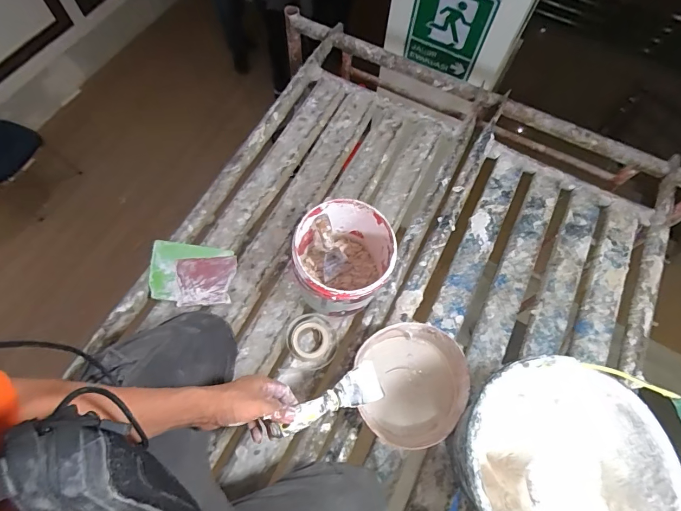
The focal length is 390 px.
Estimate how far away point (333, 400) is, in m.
0.580
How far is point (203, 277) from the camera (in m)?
0.826
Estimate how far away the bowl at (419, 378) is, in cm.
73.2
